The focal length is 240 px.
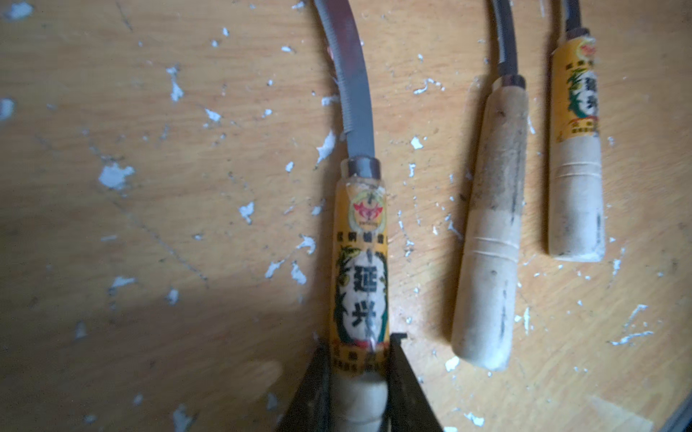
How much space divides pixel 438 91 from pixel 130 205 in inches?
5.50

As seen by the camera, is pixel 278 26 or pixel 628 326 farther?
pixel 628 326

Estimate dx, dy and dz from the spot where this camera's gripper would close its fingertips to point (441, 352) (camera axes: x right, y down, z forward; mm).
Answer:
(42, 10, 22)

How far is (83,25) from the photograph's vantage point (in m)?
0.078

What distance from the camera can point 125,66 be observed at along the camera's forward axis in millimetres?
82

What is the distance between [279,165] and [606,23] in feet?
0.909

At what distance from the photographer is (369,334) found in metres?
0.081

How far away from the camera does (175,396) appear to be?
8.0cm

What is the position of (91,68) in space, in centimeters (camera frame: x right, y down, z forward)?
(-8.5, -4.6, 7.8)

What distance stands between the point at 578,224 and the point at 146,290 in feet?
0.650

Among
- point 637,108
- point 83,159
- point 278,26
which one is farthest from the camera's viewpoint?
point 637,108

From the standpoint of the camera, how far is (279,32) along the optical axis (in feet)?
0.329

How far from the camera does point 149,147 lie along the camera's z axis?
8.2 centimetres

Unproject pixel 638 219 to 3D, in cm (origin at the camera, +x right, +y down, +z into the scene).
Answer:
(22.4, 0.0, 19.0)

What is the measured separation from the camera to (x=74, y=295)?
74mm

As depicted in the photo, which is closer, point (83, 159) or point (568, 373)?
point (83, 159)

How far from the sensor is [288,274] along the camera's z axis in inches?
3.76

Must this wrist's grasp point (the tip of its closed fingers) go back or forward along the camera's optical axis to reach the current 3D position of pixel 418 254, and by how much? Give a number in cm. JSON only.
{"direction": "forward", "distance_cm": 2.2}

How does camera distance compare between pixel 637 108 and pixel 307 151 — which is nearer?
pixel 307 151

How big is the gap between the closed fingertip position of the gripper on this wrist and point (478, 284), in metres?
0.060

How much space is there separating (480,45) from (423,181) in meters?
0.089

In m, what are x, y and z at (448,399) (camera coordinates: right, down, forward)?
(0.045, 0.082, 0.118)

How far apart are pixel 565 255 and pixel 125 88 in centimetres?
21.0

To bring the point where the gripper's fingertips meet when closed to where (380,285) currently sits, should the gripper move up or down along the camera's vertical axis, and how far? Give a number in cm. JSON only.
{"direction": "up", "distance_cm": 2.9}

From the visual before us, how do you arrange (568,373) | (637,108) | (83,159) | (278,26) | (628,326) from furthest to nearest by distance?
(637,108) → (628,326) → (568,373) → (278,26) → (83,159)

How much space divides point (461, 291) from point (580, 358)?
116 millimetres

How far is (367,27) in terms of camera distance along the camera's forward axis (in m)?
0.115
